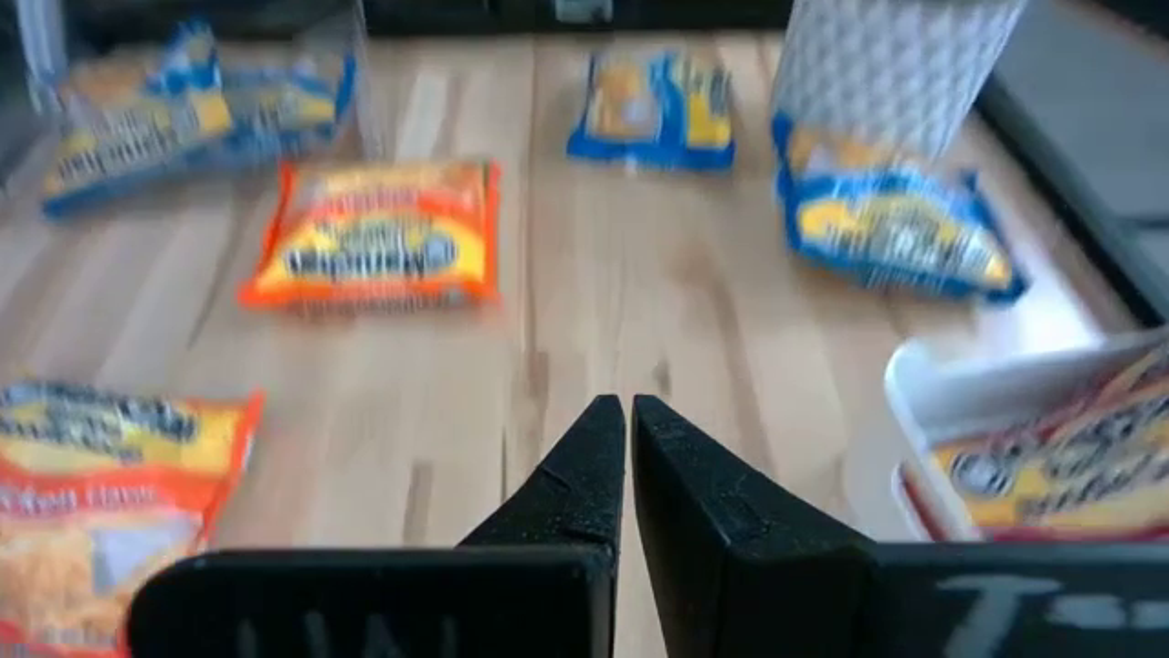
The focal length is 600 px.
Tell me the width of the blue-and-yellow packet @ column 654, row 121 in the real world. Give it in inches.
3.8 inches
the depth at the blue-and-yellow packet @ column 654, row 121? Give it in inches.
15.9 inches
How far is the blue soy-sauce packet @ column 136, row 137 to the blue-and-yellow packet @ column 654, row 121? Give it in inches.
13.1 inches
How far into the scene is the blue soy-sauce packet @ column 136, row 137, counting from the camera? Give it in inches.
14.7 inches
